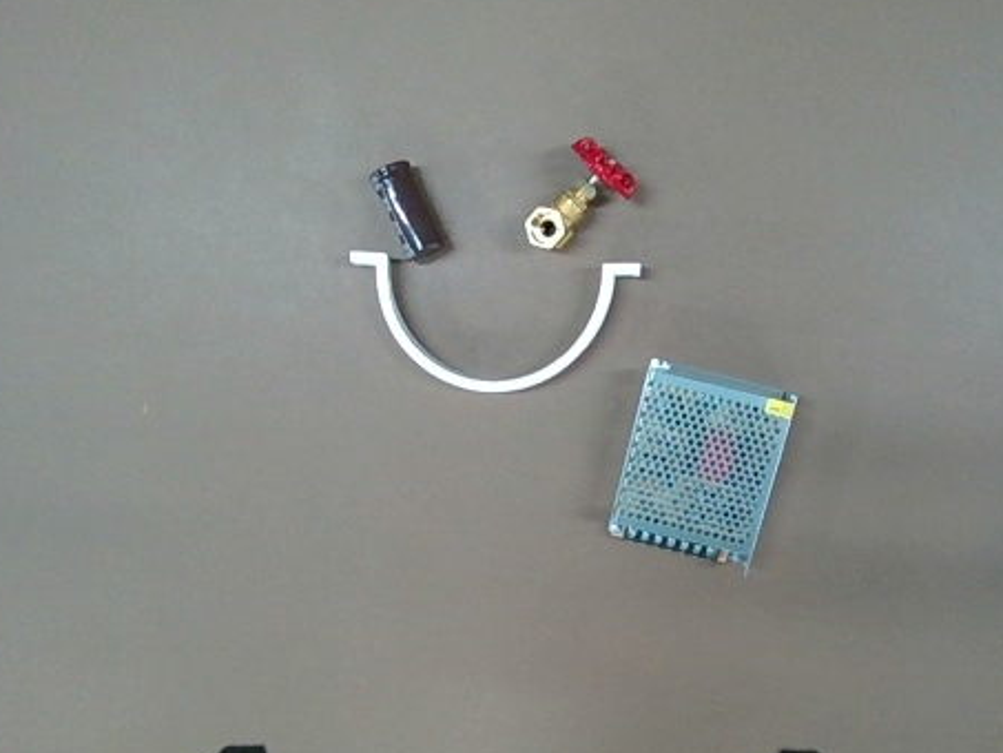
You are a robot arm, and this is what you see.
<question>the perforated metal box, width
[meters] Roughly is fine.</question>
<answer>0.10m</answer>
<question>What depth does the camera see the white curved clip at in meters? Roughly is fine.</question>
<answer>0.58m</answer>
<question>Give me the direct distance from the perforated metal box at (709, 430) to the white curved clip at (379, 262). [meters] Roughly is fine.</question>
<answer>0.25m</answer>
